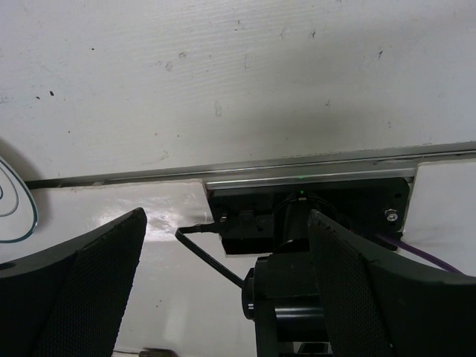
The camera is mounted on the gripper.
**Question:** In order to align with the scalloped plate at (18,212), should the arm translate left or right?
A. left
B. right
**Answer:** A

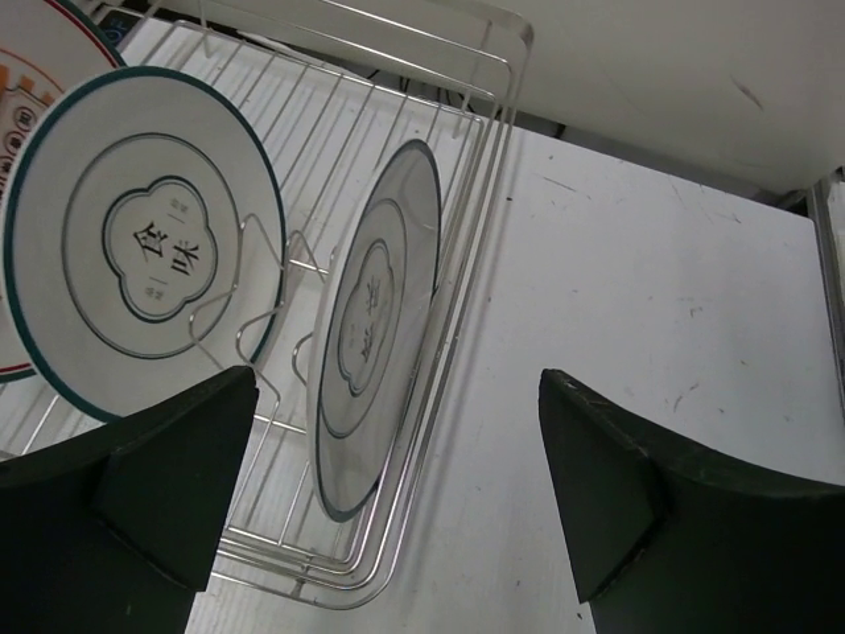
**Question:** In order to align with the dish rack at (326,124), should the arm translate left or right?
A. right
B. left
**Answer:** B

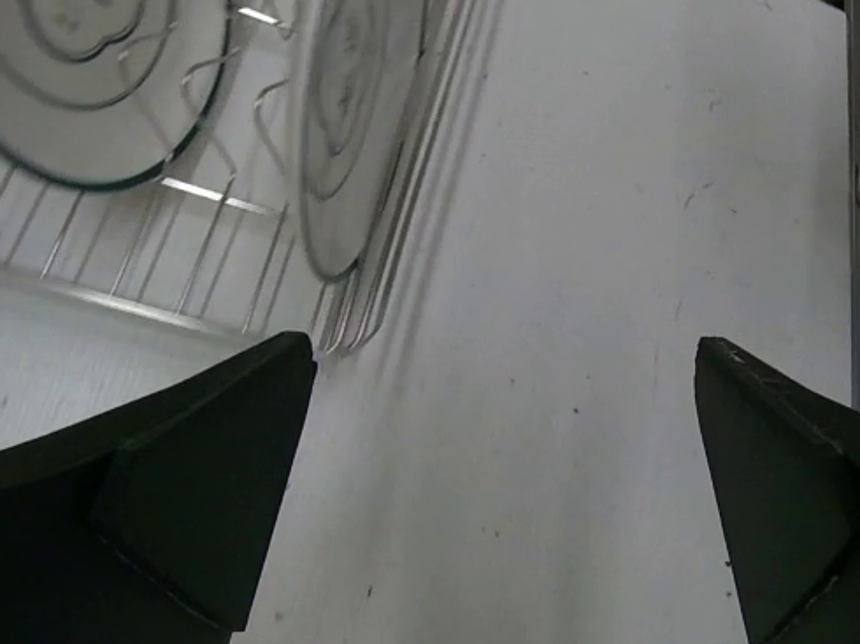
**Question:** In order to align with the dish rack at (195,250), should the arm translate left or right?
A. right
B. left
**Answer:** B

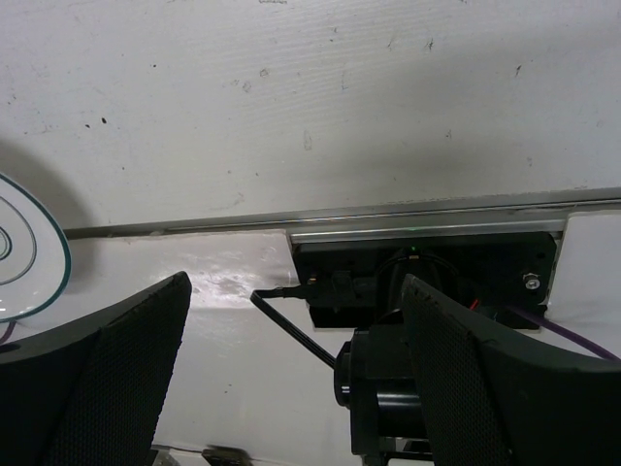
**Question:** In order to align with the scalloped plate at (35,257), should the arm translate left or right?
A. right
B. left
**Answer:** B

